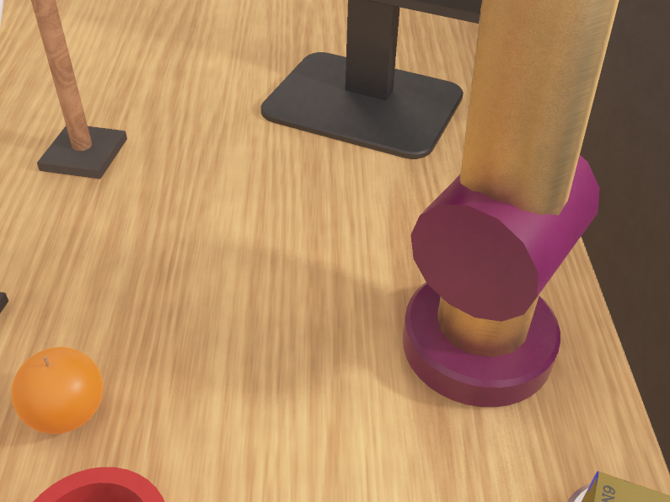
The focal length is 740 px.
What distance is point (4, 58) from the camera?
99.4 cm

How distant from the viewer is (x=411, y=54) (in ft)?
3.349

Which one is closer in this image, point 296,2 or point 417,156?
point 417,156

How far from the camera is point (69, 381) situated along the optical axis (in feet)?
1.804

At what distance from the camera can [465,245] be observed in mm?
512

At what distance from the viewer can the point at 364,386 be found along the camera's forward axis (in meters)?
0.620

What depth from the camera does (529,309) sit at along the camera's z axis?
22.66 inches

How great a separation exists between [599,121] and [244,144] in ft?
2.275

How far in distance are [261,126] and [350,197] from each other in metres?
0.167

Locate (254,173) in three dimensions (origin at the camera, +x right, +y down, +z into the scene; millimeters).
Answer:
(-89, -86, 824)

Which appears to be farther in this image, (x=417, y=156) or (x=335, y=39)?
(x=335, y=39)

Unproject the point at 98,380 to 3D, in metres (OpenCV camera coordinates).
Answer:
(-0.183, 0.100, 0.572)

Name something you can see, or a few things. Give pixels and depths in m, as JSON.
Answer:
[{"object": "monitor", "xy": [371, 84], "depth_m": 0.911}]

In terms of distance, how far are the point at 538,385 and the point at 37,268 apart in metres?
0.474

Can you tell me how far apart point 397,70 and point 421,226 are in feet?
1.622

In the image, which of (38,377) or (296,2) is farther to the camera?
(296,2)

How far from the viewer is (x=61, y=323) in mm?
663

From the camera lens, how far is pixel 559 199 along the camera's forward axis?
0.498 metres
